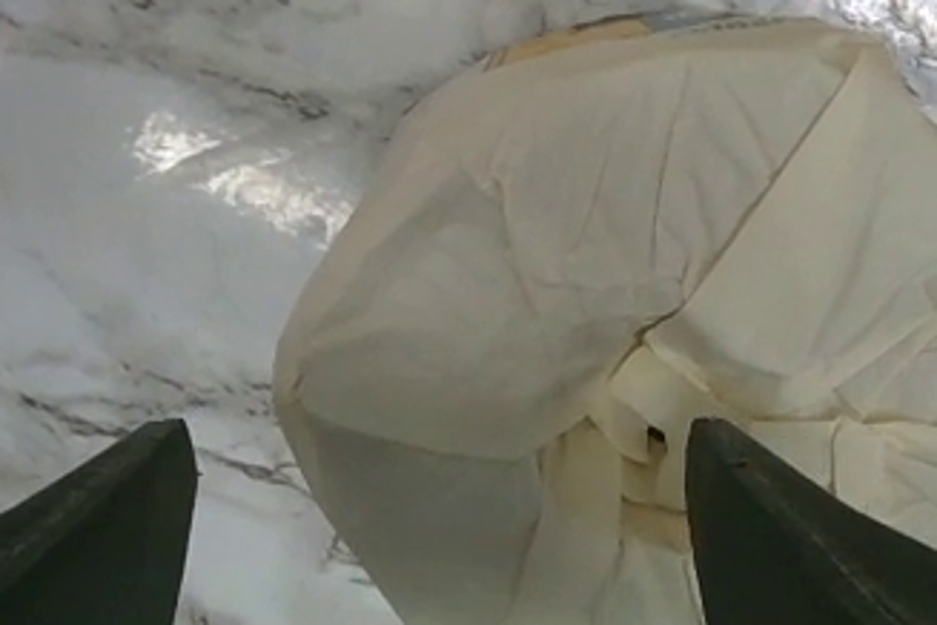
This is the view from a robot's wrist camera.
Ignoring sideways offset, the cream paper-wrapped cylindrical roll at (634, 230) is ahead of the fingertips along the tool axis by 25 millimetres.
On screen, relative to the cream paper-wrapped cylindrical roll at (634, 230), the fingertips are lower.
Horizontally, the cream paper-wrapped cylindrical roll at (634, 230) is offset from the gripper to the right.
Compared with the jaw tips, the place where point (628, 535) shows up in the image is lower.
